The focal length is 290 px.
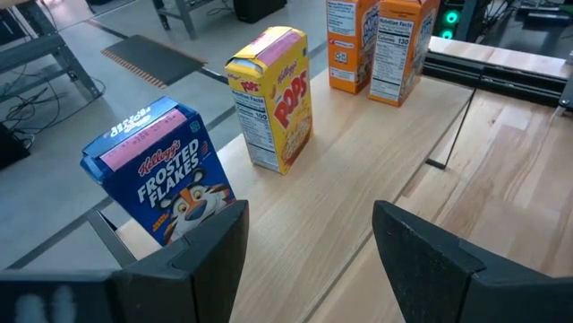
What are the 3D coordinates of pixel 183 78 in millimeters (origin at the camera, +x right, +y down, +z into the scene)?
(-940, -767, 2600)

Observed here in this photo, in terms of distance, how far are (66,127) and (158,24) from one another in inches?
77.07

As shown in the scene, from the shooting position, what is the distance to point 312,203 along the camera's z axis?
278mm

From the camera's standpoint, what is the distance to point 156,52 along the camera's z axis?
10.056 ft

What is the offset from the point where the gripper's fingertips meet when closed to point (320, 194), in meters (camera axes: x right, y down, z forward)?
(0.022, 0.010, 0.175)

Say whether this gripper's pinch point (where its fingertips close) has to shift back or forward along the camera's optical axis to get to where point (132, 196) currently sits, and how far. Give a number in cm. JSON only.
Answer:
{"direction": "forward", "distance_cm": 7.1}

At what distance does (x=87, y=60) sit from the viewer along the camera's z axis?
3.167 m

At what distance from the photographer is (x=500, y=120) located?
1.712 feet

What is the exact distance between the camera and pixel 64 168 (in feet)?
6.415

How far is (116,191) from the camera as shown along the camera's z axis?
0.171 metres

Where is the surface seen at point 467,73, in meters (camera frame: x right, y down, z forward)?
(0.379, -0.192, 0.607)

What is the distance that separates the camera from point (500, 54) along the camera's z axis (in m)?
0.662

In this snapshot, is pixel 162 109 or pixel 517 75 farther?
pixel 517 75

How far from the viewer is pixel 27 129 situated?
2334 mm

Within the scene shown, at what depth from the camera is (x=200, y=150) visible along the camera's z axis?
208 millimetres

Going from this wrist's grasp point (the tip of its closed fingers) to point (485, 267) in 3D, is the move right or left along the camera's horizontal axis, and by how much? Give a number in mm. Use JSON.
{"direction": "right", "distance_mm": 31}

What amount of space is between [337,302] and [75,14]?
544.4 cm

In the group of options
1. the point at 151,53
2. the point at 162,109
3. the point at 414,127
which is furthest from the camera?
the point at 151,53

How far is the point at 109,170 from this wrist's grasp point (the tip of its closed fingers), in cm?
12.5

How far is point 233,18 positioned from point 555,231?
370.4 centimetres

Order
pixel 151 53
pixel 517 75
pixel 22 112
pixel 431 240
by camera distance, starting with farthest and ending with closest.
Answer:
pixel 151 53 → pixel 22 112 → pixel 517 75 → pixel 431 240

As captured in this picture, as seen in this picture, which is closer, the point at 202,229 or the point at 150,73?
the point at 202,229

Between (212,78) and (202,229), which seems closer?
(202,229)

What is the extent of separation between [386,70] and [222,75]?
2398 mm

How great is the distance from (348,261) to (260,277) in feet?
0.238

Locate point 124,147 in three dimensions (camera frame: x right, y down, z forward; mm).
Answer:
(-97, -10, 172)

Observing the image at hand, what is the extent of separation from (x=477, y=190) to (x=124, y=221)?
166.3 centimetres
